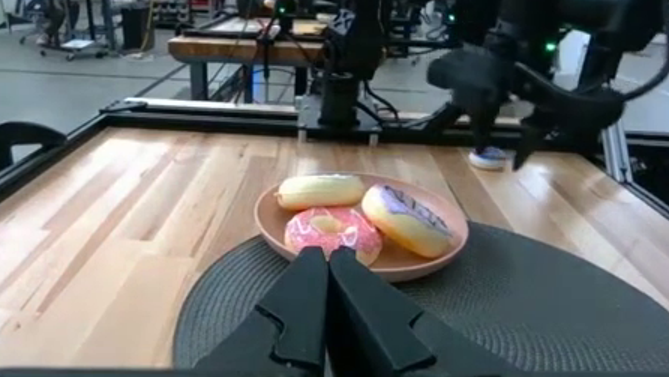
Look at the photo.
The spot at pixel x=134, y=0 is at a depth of 438.0 cm.
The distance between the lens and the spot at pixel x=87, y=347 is 29.8 cm.
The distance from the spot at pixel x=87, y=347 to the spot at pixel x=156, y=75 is 398.3 cm.
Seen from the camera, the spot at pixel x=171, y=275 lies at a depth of 38.7 cm.
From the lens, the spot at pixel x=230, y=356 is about 5.9 cm away.
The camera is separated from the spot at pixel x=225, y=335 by 32.2 cm.
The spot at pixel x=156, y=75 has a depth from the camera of 391.0 cm.
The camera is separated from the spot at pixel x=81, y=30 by 456.9 cm.
